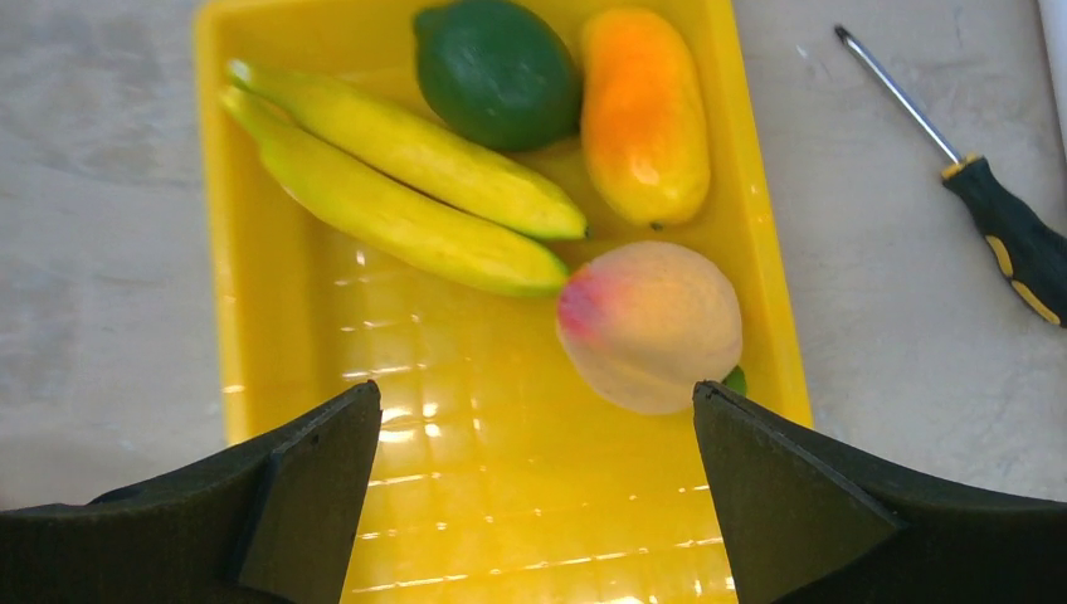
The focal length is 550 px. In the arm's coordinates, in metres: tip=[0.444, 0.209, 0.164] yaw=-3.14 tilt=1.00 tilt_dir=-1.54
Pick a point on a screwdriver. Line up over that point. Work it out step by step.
Screwdriver: at (1028, 246)
Going straight down, the gripper lands at: (552, 409)
Error right in the image ≈ 0.238 m
Error up in the image ≈ 0.080 m
Image right, in the arm's axes = (cos(yaw), sin(yaw)) = (cos(-3.14), sin(-3.14)) = (-1.000, -0.002)
Image up, in the arm's axes = (-sin(yaw), cos(yaw)) = (0.002, -1.000)
Move = error right × image right + error up × image up = 0.238 × (-1.000, -0.002) + 0.080 × (0.002, -1.000) = (-0.238, -0.080) m
Goal = tip + move = (0.444, 0.209) + (-0.238, -0.080) = (0.206, 0.129) m
Distance to move = √((-0.238)² + (-0.080)²) = 0.251 m
Lined up before the move (within 0.02 m)? 0.251 ≥ 0.02, so no
